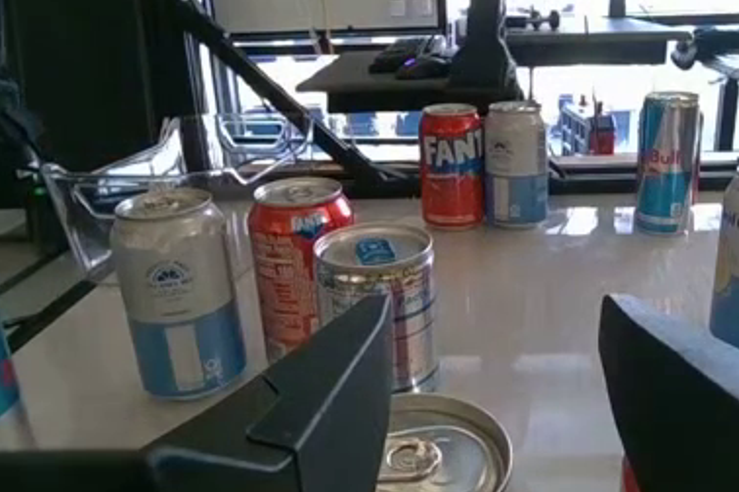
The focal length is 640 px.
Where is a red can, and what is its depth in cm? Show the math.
Position in the image: (454, 204)
Endpoints: (452, 104), (452, 229)
Size in the image = 229 - 104 = 125 px
Actual size ≈ 12.8 cm
Depth = focal length * actual size / size in the image = 640 * 12.8 / 125 = 65.5 cm
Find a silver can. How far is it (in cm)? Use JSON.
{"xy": [376, 256], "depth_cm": 26.8}
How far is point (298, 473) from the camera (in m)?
0.059
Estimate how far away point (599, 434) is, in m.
0.354
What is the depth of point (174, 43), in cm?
71.9
